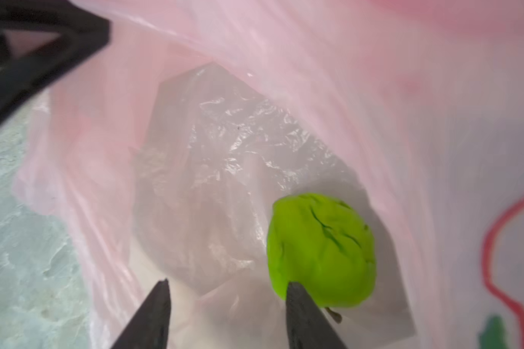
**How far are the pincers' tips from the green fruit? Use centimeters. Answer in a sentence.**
The gap from the gripper tips to the green fruit is around 8.6 cm.

